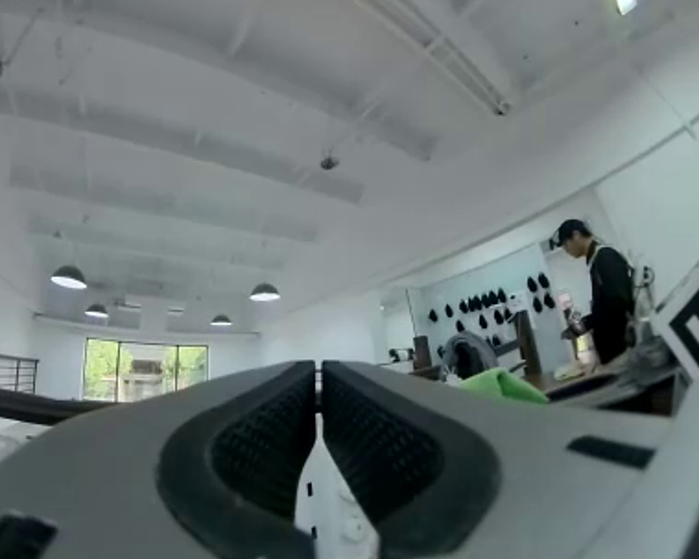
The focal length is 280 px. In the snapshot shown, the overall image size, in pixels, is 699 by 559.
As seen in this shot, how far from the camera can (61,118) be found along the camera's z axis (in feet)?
5.96

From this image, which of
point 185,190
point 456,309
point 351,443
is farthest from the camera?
point 456,309

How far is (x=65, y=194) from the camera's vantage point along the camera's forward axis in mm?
2804

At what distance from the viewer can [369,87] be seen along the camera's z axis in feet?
8.17

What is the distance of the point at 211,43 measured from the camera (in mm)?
1679

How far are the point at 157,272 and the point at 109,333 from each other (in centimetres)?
200.4

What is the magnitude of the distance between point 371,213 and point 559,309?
326.0 centimetres

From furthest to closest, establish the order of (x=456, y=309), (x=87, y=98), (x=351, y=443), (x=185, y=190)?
(x=456, y=309) → (x=185, y=190) → (x=87, y=98) → (x=351, y=443)

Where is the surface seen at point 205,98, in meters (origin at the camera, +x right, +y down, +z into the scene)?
(-1.512, -1.885, 2.274)

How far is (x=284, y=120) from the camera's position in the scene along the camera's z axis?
279.1 centimetres

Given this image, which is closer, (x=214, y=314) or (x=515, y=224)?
(x=515, y=224)

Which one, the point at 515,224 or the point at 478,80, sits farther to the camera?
the point at 515,224

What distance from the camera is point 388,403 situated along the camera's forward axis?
0.263 ft

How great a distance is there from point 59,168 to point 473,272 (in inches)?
267.55

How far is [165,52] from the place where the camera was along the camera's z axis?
1564 mm

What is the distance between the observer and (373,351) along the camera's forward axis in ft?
15.78

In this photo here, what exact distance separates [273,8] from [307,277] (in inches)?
180.79

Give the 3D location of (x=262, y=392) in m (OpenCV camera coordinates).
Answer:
(-0.026, 0.036, 0.083)

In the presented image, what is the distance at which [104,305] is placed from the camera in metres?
4.84

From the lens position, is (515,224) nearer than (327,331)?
Yes

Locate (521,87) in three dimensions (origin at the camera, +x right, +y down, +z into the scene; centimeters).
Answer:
(205.9, -206.0, 247.9)

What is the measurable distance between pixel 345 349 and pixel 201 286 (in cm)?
360.6

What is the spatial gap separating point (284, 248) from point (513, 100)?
458.9 centimetres
